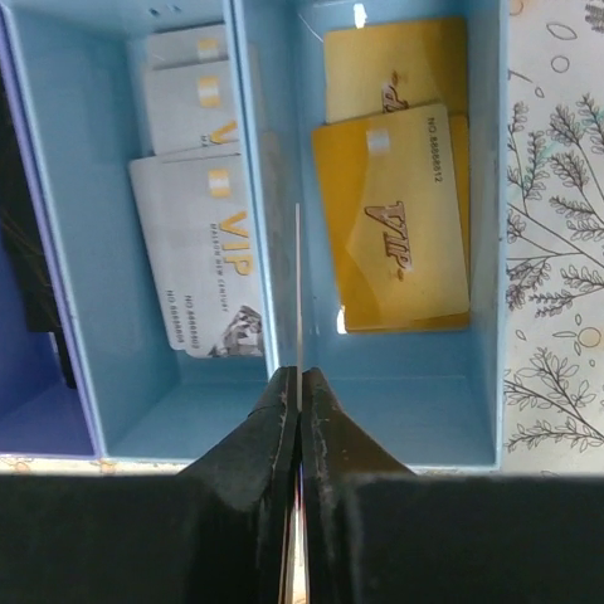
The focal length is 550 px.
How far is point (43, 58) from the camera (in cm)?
18.1
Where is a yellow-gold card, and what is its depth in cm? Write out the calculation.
Location: (385, 162)
Endpoints: (378, 115), (413, 320)
Apparent size = √((413 − 378)² + (320 − 115)²) = 208 px
Physical size ≈ 8.6 cm
Distance from the camera = focal length × physical size ÷ apparent size = 550 × 8.6 ÷ 208 = 22.7 cm
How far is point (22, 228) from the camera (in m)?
0.249
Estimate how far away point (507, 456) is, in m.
0.254
